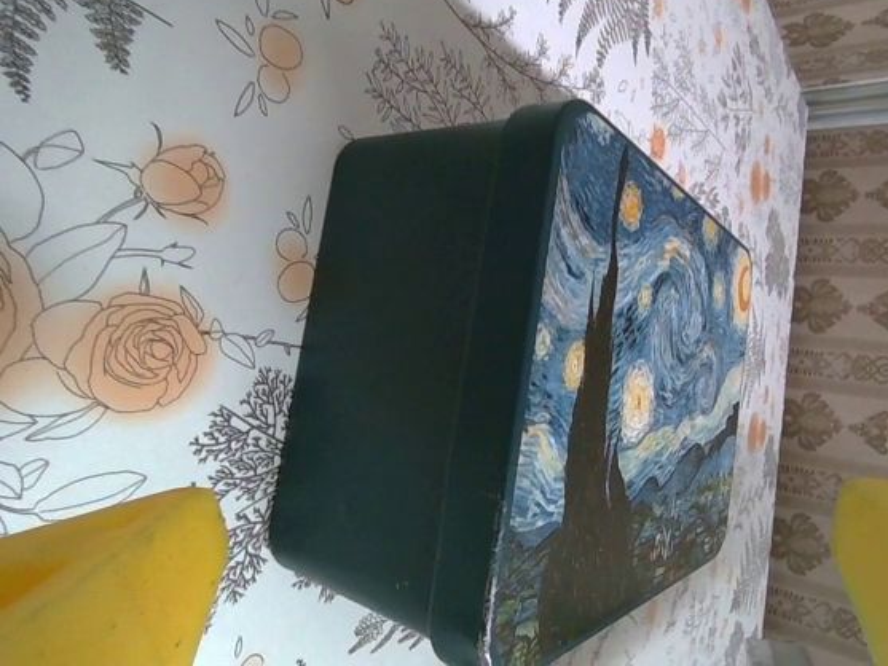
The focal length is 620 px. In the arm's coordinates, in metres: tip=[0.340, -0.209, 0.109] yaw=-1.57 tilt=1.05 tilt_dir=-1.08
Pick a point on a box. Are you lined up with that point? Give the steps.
Box: pixel (479, 380)
Where the gripper would land if lowered vertically: (193, 427)
Error right in the picture ≈ 0.026 m
Error up in the picture ≈ 0.013 m
Picture right, in the arm's axes = (cos(yaw), sin(yaw)) = (cos(-1.57), sin(-1.57)) = (0.001, -1.000)
Picture up, in the arm's axes = (-sin(yaw), cos(yaw)) = (1.000, 0.001)
Move = error right * picture right + error up * picture up = 0.026 * (0.001, -1.000) + 0.013 * (1.000, 0.001) = (0.013, -0.026) m
Goal = tip + move = (0.340, -0.209) + (0.013, -0.026) = (0.353, -0.235) m
Distance to move = sqrt(0.013^2 + (-0.026)^2) = 0.029 m
Lined up (within 0.02 m)? 0.029 >= 0.02, so no
